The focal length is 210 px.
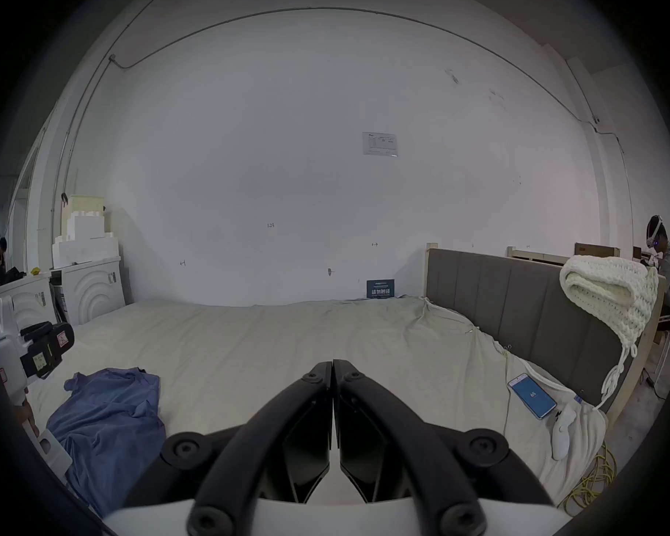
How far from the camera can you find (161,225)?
3.626 feet

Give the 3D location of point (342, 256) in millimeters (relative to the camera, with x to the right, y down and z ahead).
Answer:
(45, -67, 1220)

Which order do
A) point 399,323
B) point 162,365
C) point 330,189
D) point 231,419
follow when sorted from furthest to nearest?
1. point 330,189
2. point 399,323
3. point 162,365
4. point 231,419

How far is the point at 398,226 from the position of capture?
1.218 metres

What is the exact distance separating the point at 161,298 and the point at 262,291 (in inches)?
32.33

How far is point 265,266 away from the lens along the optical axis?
1194mm

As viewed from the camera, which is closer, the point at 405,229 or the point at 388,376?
the point at 388,376

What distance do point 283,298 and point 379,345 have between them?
0.725 m

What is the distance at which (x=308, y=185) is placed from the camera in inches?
45.36

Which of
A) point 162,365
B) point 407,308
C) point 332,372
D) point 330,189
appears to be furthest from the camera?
point 330,189

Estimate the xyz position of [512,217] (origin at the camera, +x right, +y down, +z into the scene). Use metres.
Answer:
(1.425, -0.417, 1.250)

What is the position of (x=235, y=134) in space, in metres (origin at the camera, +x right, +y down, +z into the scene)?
(-0.637, -0.862, 1.065)

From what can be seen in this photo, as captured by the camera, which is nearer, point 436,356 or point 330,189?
point 436,356

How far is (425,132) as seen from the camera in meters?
1.139

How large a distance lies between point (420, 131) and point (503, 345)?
4.374 ft

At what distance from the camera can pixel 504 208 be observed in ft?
4.063

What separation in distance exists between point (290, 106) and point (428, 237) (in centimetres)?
123.3

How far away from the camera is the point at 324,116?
3.581 feet

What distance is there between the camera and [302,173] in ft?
3.736

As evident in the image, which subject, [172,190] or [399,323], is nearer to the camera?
[399,323]

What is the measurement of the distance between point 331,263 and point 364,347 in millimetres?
645

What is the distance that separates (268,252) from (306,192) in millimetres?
410

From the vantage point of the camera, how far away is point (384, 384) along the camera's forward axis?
0.468 m
